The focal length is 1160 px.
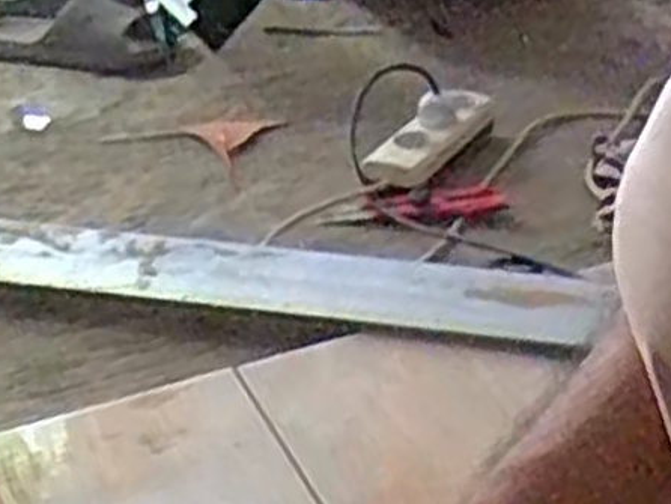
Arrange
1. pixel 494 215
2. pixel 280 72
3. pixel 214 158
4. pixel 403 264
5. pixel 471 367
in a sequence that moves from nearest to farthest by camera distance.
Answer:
pixel 471 367, pixel 403 264, pixel 494 215, pixel 214 158, pixel 280 72

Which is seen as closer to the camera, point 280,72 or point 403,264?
point 403,264

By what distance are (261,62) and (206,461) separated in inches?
28.86

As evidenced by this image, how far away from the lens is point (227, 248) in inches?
37.30

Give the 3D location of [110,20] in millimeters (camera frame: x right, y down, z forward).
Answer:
(-262, -270, 1412)

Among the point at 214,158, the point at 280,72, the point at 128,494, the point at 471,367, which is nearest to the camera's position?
the point at 128,494

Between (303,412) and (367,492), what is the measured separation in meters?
0.089

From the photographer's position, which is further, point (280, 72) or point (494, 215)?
point (280, 72)

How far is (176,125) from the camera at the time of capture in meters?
1.239

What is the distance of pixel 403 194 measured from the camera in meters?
1.065

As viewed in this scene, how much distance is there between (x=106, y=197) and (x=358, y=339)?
0.358 m

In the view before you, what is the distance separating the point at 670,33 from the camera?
1.426 m

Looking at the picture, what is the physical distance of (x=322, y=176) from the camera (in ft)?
3.601

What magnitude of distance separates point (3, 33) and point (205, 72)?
0.873 feet

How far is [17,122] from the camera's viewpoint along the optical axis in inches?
49.70

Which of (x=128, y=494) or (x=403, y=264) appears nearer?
(x=128, y=494)

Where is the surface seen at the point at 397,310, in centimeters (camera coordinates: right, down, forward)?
(4.7, 4.4, 87.5)

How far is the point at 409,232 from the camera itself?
101.6cm

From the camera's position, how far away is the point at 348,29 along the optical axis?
57.53 inches

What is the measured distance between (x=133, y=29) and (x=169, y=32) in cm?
4.2

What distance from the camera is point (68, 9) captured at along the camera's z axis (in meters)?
1.430

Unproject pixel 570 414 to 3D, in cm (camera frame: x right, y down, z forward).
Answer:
(8.8, 6.1, 42.9)

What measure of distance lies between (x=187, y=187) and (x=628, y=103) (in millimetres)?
467
